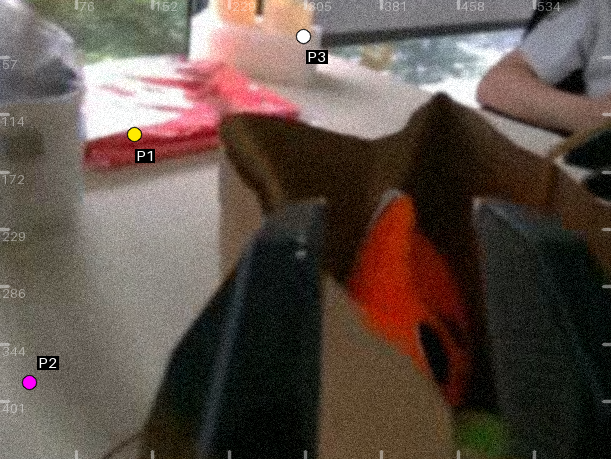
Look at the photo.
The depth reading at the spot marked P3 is 72.3 centimeters.
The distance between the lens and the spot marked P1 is 52.9 centimeters.
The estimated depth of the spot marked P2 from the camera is 31.9 centimeters.
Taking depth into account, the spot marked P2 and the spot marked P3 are 52.3 centimeters apart.
